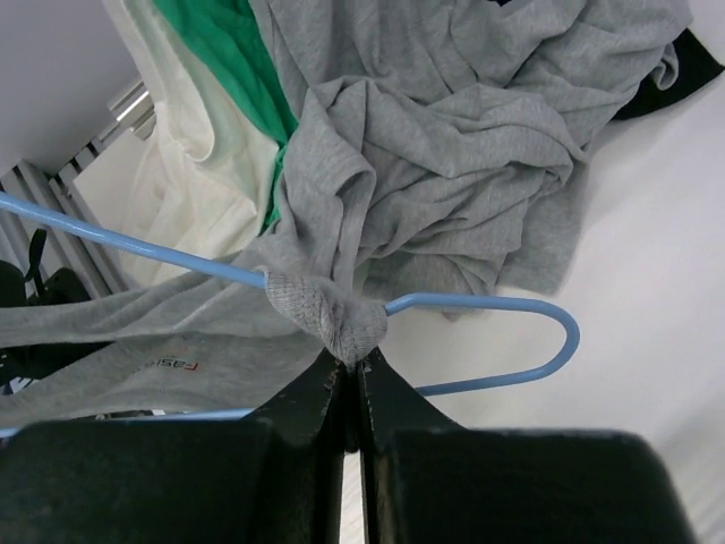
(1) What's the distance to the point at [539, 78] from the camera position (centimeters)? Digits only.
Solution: 31.6
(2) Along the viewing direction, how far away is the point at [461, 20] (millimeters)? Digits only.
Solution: 341
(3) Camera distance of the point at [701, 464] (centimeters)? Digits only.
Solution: 27.2
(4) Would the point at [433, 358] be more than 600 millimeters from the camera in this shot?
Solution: No
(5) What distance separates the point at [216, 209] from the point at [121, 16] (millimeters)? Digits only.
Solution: 151
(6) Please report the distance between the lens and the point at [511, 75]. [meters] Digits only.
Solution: 0.323
